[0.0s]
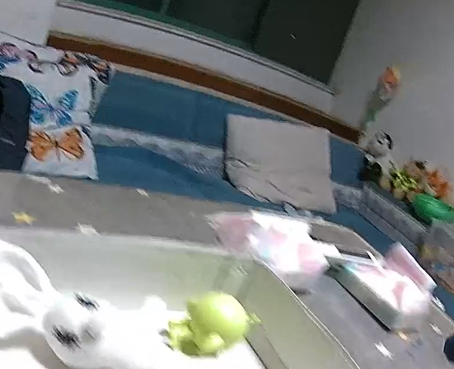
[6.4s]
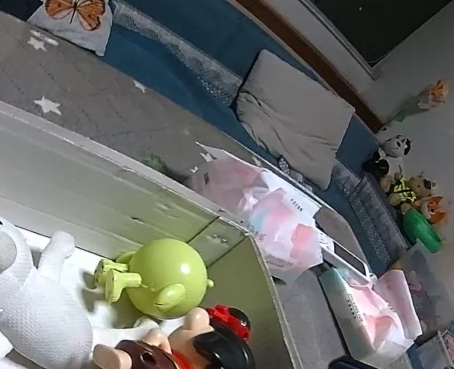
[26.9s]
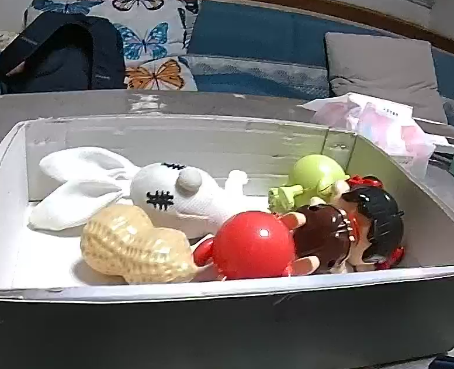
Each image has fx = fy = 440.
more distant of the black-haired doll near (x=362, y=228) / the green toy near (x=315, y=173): The green toy
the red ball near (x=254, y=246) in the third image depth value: 24.5cm
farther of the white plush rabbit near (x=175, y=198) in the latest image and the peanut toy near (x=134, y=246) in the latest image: The white plush rabbit
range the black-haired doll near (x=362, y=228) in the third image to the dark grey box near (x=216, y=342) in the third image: 14.1cm
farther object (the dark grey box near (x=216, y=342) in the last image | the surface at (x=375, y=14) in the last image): The surface at (x=375, y=14) in the last image
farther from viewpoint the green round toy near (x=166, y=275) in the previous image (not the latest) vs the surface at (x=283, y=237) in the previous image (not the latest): The surface at (x=283, y=237) in the previous image (not the latest)
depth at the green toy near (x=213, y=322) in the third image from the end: 33.1cm
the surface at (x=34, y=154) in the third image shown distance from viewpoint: 30.5cm
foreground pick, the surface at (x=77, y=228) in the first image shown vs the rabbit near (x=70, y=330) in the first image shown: The rabbit near (x=70, y=330) in the first image shown
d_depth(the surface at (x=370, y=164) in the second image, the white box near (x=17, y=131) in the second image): 228.7cm
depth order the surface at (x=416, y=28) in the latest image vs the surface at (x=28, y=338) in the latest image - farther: The surface at (x=416, y=28) in the latest image
